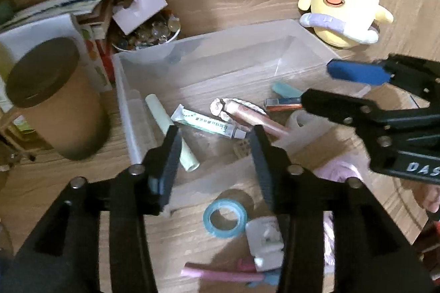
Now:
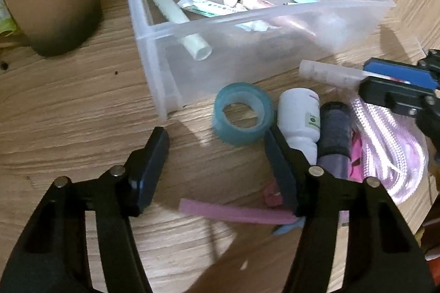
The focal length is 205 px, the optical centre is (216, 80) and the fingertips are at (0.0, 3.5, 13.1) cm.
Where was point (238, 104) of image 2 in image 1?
[222, 210]
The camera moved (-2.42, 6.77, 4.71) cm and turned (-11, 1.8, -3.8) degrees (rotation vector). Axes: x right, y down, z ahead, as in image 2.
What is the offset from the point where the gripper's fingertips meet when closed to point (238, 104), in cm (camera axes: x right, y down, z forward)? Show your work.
In image 1: (222, 210)
Lens distortion: too large to triangulate
Depth ≈ 14.7 cm
Right of the camera = (x − centre x) × depth / focal length = (238 − 216) × 14.7 / 205 = 1.6 cm
Down from the camera = (y − centre y) × depth / focal length = (104 − 80) × 14.7 / 205 = 1.7 cm
From the fingertips = (right, down, depth) − fingertips = (1.6, 1.7, 14.7) − (0.0, 3.5, 13.1) = (1.6, -1.8, 1.6) cm
Would closing now pinch that exact spot? no
